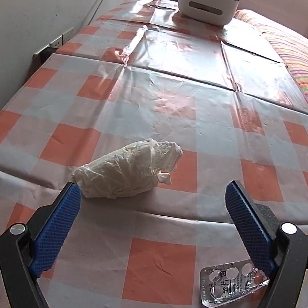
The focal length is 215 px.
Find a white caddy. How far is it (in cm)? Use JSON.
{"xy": [208, 4], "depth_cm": 59.1}
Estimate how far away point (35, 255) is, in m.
0.061
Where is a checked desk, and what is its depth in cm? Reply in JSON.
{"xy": [185, 96], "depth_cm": 32.5}
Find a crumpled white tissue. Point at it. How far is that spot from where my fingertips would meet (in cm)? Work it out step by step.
Where the fingertips would meet: pixel (151, 186), depth ≈ 13.1 cm
Crumpled white tissue: pixel (128, 170), depth ≈ 18.4 cm
Ahead = object depth - fingertip depth = 18.4 - 13.1 = 5.3 cm
Right of the fingertips ≈ -2.0 cm
Down from the fingertips ≈ 0.0 cm
Distance = sqrt(ahead^2 + right^2 + down^2) = sqrt(5.3^2 + (-2.0)^2 + 0.0^2) = 5.7 cm
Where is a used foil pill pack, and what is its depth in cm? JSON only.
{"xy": [231, 285], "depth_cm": 14.2}
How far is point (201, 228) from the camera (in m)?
0.182
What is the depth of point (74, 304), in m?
0.116
